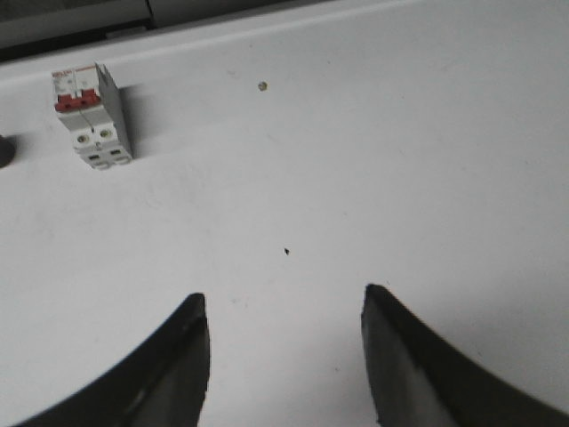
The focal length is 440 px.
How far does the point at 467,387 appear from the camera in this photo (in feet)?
0.225

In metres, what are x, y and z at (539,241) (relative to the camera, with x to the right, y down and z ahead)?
(0.218, 0.032, 0.374)

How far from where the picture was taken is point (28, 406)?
32.2cm

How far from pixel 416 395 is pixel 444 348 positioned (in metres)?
0.012

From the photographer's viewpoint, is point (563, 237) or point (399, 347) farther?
point (563, 237)

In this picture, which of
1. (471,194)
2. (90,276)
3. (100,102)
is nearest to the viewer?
(100,102)

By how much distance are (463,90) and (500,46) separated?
69 millimetres

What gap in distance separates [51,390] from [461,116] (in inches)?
16.37

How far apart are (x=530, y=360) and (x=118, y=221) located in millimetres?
347

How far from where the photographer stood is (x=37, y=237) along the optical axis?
0.366 metres

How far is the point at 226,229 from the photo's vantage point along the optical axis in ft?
1.222

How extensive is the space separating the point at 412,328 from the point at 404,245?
0.293 m

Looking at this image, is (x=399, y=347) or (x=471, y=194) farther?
(x=471, y=194)

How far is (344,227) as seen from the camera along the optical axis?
1.229 ft

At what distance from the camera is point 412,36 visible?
44.8 cm

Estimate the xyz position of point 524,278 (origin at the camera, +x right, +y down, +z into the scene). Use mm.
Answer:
(200, 62, 362)

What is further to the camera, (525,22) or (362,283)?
(525,22)

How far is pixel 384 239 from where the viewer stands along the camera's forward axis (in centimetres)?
37.2

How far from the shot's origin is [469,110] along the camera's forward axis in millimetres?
419

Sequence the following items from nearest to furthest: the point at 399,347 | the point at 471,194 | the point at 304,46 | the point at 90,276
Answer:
the point at 399,347 < the point at 90,276 < the point at 471,194 < the point at 304,46

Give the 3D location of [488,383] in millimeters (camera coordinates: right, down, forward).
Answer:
(33, 28, 70)

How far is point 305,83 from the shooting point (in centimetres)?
42.5

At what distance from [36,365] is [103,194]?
0.141m
